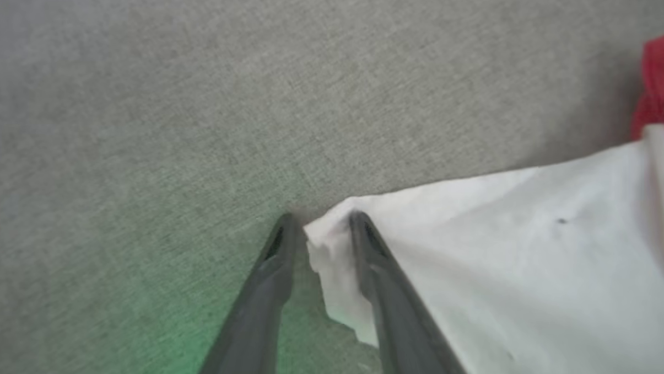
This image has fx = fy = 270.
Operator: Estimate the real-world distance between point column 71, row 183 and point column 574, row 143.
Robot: 18.1 cm
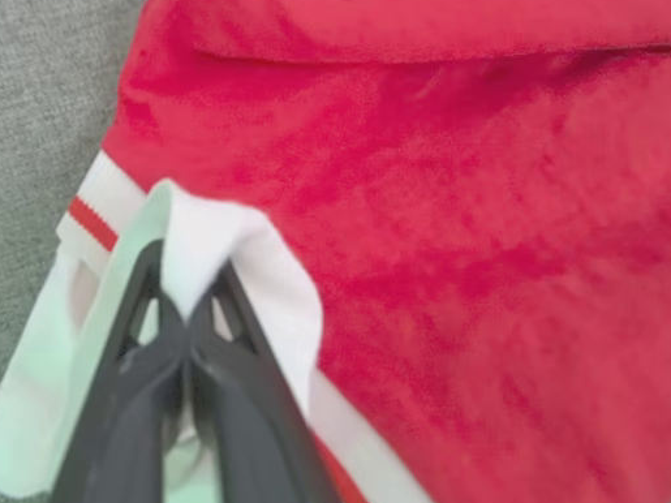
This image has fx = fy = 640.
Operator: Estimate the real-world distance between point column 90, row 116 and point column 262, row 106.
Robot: 3.9 cm
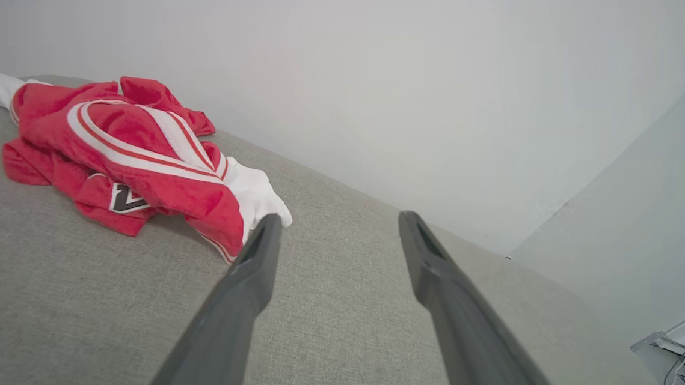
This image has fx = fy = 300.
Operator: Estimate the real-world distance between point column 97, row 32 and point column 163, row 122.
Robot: 38.4 cm
